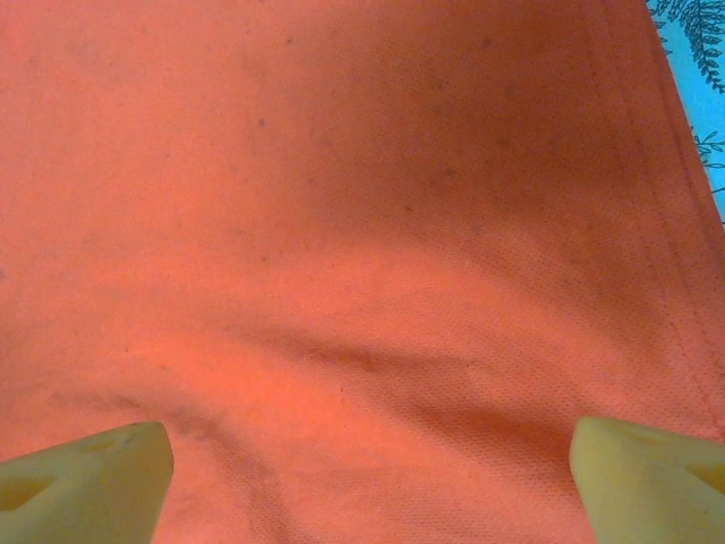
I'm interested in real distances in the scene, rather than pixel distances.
* **dist the spot at pixel (556, 462) to the spot at pixel (491, 135):** 11 centimetres.
* **sensor-to-spot at pixel (438, 322) distance:** 16 centimetres.
* **range the spot at pixel (463, 161) to the spot at pixel (632, 518):** 11 centimetres.
* **closer to viewer the spot at pixel (491, 135) vs the spot at pixel (267, 263):** The spot at pixel (491, 135).
